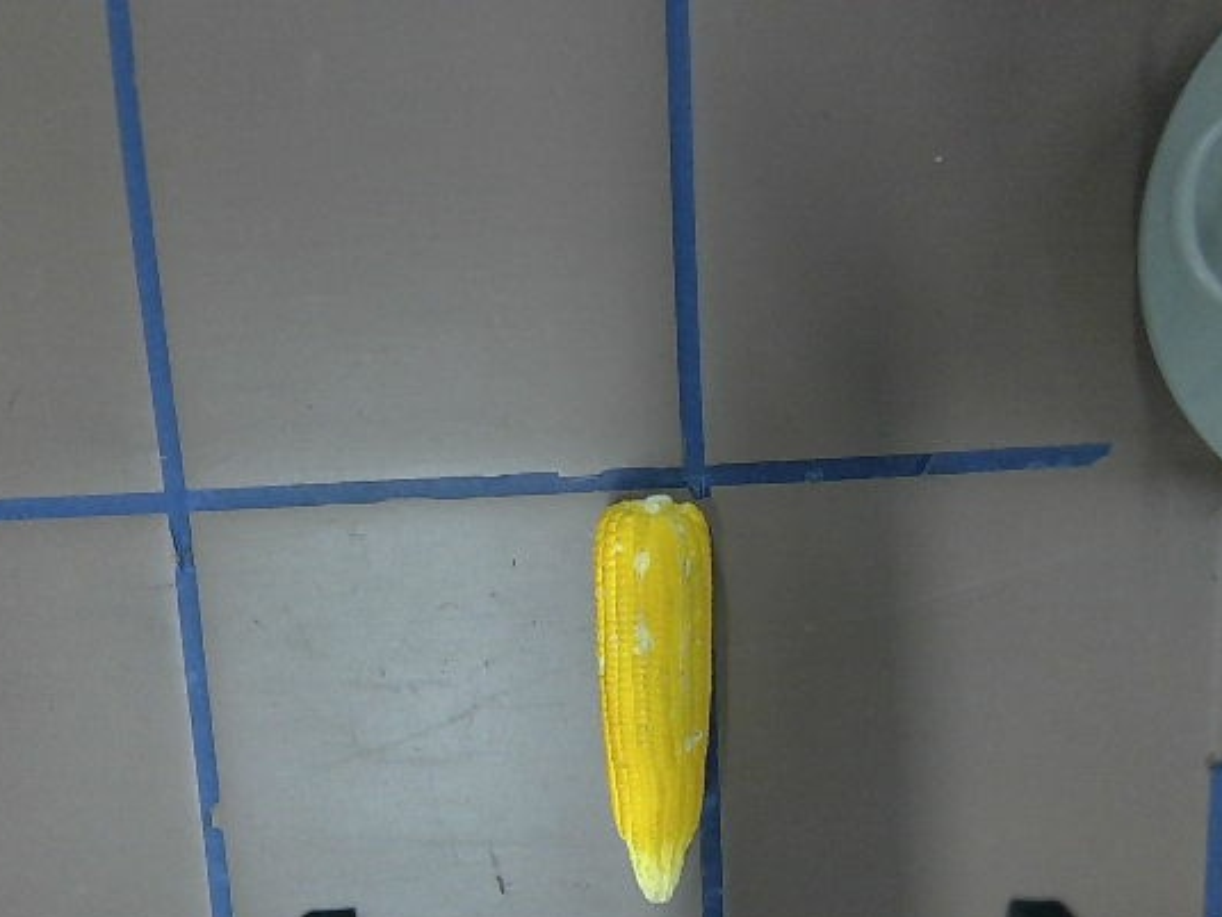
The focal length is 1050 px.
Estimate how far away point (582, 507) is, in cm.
48.1
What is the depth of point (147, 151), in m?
0.459
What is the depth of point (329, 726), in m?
0.500
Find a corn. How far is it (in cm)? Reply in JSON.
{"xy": [655, 557], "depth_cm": 43.1}
